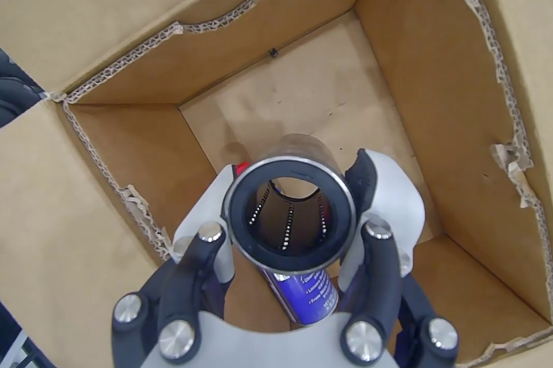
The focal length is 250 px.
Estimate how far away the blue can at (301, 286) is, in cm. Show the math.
True size ≈ 6.3 cm
Edges: (279, 301), (326, 271)
Apparent size = √((326 - 279)² + (301 - 271)²) = 56 px
Distance from the camera = focal length · true size / apparent size = 250 · 6.3 / 56 = 28.1 cm
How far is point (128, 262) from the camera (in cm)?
15.2
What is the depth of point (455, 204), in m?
0.245
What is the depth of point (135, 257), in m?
0.151
